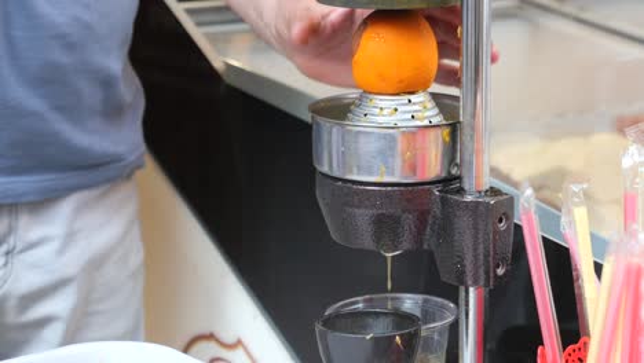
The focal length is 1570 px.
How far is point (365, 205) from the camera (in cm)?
135.7
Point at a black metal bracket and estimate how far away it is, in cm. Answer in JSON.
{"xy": [424, 224], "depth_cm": 135.2}
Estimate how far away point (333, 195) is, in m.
1.38
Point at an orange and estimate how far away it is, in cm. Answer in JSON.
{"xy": [395, 52], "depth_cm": 133.9}
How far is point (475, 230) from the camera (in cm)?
131.6
